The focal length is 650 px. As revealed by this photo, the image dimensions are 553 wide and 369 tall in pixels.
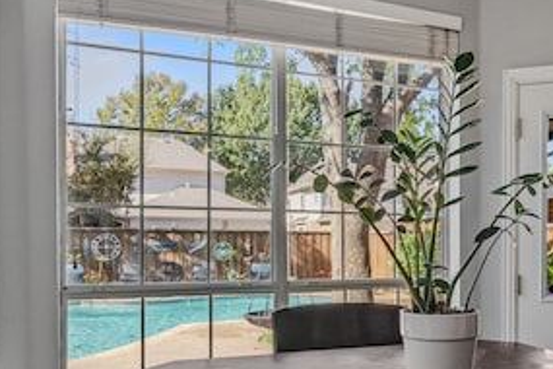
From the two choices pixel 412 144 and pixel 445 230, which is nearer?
pixel 412 144

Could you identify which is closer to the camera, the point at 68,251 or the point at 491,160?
the point at 68,251

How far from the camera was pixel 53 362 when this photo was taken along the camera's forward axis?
240 centimetres

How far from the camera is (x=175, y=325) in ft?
8.63

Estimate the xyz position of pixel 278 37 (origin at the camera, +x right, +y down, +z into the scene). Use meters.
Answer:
(0.02, -0.60, 2.77)

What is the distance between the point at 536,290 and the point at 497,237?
0.32 m

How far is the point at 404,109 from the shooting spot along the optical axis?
309 centimetres

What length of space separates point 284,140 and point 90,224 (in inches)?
33.5

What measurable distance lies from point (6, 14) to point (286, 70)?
1.05 m

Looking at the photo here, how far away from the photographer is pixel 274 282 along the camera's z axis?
2.77 meters

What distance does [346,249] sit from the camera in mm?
2925

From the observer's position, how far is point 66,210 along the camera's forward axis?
8.18ft

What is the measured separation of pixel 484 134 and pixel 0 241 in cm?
210

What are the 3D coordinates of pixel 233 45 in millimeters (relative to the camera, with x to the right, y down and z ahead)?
(-160, -561, 2790)

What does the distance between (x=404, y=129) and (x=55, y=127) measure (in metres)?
1.55

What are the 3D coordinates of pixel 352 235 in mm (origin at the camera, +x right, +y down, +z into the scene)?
(351, 236, 2941)

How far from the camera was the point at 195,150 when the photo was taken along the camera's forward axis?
2.70 m

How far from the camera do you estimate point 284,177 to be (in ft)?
9.28

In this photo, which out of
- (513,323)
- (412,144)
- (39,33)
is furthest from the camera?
(513,323)

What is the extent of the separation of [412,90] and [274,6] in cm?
77

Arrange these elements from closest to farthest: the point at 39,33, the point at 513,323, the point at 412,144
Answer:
the point at 412,144
the point at 39,33
the point at 513,323

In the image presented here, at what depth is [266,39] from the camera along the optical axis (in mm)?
2752

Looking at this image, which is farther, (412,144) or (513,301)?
(513,301)
